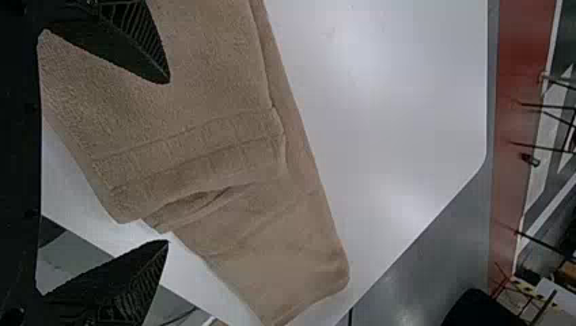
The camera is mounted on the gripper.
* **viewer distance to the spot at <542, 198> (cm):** 426.2
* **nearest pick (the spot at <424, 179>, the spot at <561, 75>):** spot at <424, 179>
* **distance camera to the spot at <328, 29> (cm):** 31.0
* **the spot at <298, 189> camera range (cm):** 36.4
